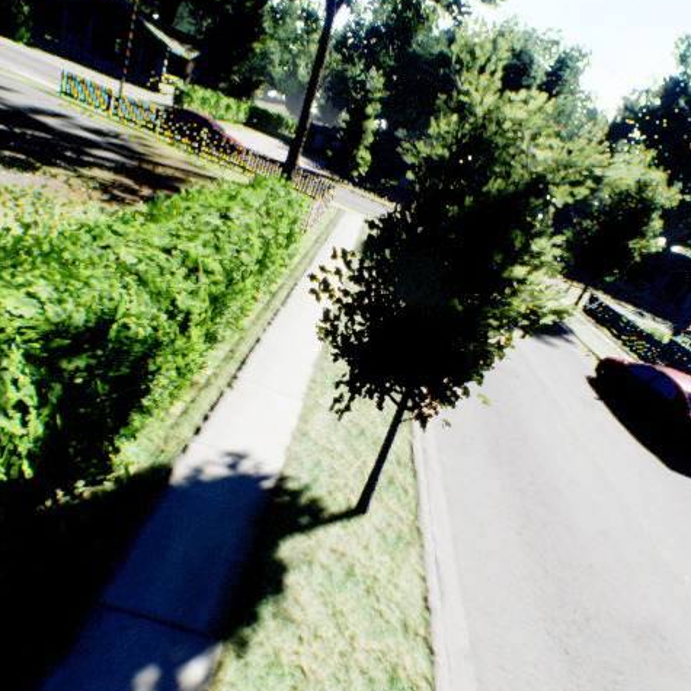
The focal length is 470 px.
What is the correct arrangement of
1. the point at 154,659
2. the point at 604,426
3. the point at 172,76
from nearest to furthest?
the point at 154,659, the point at 604,426, the point at 172,76

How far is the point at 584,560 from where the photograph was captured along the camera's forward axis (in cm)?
664

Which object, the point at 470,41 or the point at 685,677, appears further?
the point at 685,677

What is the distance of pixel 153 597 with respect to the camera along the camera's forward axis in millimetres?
4032

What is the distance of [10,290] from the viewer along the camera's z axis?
352 centimetres

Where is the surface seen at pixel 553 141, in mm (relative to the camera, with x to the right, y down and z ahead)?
(2064, -2008, 4512)

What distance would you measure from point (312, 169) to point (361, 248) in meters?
25.8

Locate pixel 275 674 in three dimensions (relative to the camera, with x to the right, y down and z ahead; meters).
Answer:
(-0.56, 2.68, 3.79)

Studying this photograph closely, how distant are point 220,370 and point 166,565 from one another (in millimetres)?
3657

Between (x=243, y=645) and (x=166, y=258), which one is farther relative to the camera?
(x=166, y=258)

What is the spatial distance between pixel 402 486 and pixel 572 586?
2.62 meters

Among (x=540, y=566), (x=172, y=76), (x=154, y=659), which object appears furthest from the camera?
(x=172, y=76)

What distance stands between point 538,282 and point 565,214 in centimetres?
6260

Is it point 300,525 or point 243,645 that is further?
point 300,525

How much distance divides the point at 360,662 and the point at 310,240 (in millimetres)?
15586

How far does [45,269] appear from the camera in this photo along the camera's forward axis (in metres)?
4.05

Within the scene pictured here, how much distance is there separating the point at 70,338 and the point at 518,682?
207 inches

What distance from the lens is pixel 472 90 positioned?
15.5 feet

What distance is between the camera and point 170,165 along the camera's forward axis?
68.0ft

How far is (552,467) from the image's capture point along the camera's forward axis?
8841 millimetres

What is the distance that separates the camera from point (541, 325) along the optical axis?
14.5 ft

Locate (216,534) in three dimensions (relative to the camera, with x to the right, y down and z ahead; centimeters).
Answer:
(-130, 193, 479)

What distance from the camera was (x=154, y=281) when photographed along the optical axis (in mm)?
4542
